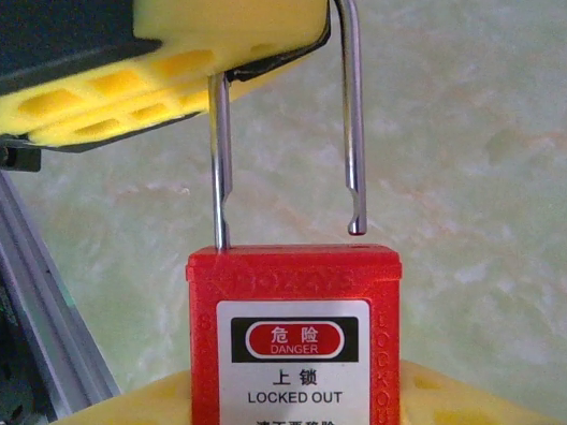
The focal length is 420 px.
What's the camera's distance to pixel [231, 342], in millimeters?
74 millimeters, roughly.

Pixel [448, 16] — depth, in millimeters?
Around 246 millimeters.

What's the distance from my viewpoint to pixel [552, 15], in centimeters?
Estimated at 21.6 centimeters.

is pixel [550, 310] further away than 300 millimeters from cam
no

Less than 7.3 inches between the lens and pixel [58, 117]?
yes

